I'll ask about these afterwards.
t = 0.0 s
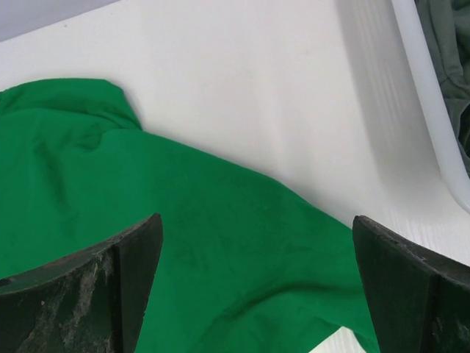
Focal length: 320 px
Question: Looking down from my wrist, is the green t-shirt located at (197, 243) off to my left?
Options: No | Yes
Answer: Yes

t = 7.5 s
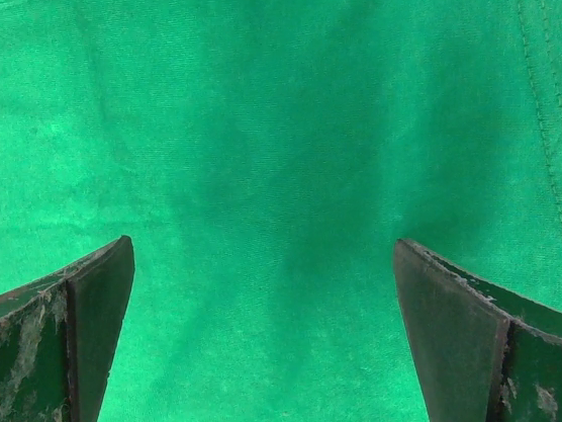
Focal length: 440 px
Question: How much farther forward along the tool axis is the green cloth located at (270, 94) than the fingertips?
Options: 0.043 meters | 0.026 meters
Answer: 0.043 meters

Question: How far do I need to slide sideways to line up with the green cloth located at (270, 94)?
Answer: 0.003 meters right.

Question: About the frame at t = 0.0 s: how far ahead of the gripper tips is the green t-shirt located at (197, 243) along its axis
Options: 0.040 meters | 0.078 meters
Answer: 0.078 meters

